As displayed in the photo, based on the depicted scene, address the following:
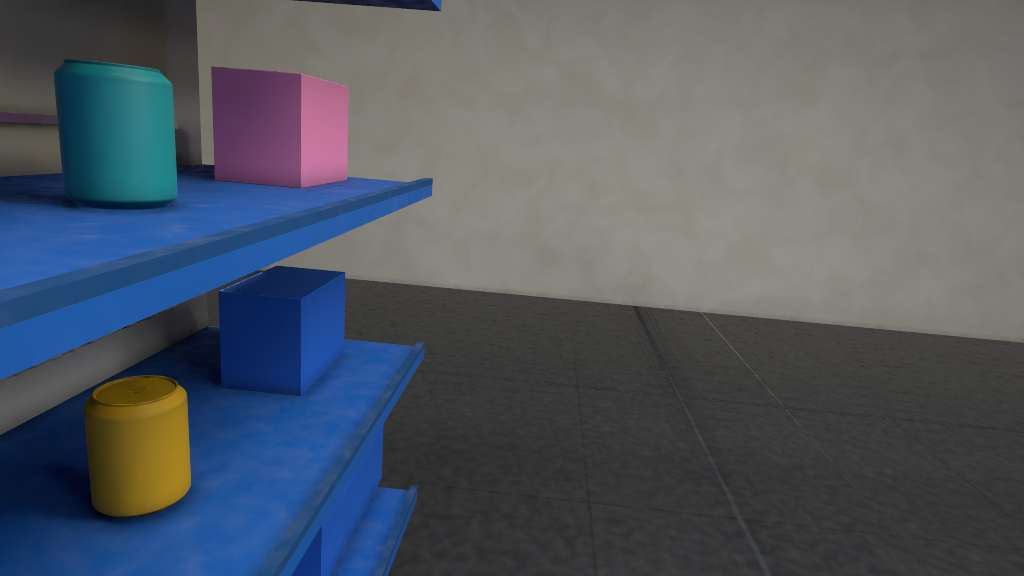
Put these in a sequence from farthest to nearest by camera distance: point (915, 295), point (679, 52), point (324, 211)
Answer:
point (915, 295)
point (679, 52)
point (324, 211)

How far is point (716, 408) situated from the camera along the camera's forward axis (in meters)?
3.465

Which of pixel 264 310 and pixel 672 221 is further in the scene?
pixel 672 221

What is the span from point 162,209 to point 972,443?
3951 mm

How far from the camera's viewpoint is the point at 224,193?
1.048m

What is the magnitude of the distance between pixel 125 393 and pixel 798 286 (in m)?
5.543

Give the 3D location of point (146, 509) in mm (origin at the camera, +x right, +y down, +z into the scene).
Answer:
(-528, 320, 884)

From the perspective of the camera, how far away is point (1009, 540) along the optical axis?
2.426m

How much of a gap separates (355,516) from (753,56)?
4901 mm

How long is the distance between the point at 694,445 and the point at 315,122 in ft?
7.998

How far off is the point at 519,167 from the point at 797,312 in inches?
111.04

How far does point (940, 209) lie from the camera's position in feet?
17.178

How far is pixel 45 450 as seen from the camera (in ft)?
3.432

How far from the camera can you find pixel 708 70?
5.105 metres

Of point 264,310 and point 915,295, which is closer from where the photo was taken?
point 264,310

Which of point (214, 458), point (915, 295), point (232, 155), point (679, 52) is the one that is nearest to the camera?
point (214, 458)

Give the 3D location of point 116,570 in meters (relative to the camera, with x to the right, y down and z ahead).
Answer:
(-0.509, 0.364, 0.788)

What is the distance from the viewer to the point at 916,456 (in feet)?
10.109

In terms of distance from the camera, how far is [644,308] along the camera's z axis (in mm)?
5537

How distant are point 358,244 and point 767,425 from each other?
382.3 centimetres

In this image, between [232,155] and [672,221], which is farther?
[672,221]

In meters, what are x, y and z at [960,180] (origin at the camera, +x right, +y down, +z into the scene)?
(3.789, -0.908, 5.172)

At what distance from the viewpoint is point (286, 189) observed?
118.9 cm
